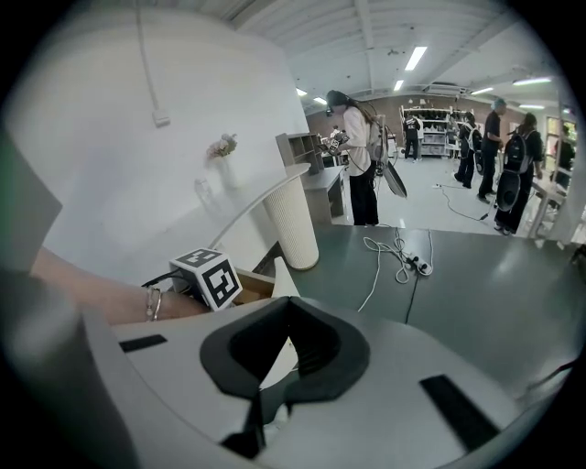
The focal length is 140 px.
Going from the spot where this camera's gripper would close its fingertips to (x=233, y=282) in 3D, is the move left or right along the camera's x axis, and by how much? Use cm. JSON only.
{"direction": "left", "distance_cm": 8.3}

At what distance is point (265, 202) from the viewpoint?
2.729 feet

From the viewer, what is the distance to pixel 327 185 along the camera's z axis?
1345 mm

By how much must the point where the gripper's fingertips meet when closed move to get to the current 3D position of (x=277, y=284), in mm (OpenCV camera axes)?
(-17, 36, 117)

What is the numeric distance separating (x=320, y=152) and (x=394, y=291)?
1.932 m

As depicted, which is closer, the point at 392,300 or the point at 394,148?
the point at 392,300

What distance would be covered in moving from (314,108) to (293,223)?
561.2 centimetres

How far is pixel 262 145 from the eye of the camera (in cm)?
112.7

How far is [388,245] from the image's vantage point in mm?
1004

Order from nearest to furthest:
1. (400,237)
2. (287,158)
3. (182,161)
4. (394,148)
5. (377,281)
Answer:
(182,161)
(377,281)
(400,237)
(287,158)
(394,148)

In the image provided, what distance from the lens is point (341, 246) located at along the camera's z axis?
1.167 metres

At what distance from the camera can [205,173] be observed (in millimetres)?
759

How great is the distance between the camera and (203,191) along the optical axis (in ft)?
2.467

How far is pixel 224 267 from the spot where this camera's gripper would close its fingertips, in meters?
0.123

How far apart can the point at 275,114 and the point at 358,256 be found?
5.330ft

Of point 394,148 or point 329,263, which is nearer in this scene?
point 329,263

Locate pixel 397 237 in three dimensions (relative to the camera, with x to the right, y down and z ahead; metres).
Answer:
(0.915, 0.054, 1.030)

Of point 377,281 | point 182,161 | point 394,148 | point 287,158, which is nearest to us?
point 182,161

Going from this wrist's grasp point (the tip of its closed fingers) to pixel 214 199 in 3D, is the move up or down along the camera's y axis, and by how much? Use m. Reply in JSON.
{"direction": "up", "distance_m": 0.245}

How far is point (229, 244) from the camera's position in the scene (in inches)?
36.09

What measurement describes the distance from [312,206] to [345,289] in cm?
94.2

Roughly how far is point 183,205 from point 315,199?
117.4cm

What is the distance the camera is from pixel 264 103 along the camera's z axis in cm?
106.8

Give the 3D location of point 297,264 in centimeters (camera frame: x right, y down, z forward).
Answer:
(3.9, 25.2, 104.8)

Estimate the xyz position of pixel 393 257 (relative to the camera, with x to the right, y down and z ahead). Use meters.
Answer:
(0.765, 0.199, 0.905)

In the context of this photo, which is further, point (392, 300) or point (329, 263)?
point (329, 263)

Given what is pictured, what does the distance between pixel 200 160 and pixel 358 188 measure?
4.683 ft
